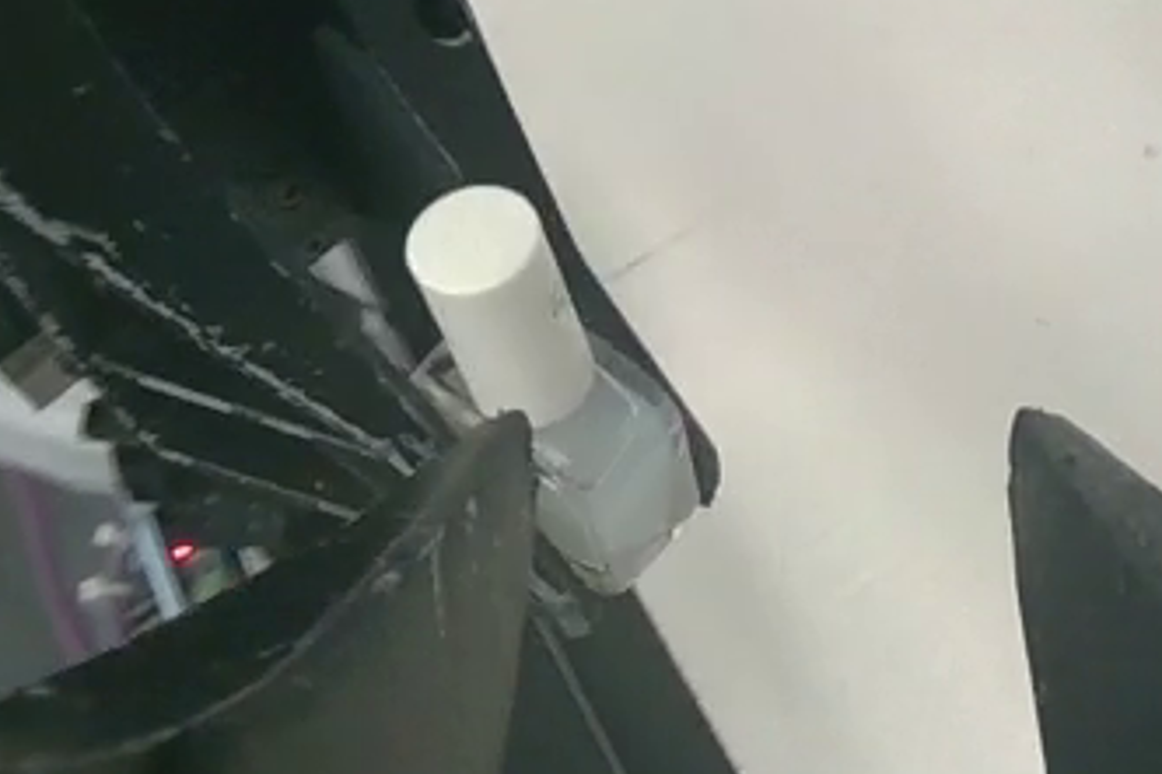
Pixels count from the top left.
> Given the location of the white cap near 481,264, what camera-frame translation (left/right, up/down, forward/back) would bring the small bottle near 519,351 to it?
Left 0.3 cm, up 1.0 cm, back 0.7 cm
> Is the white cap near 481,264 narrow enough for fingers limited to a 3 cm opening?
Yes
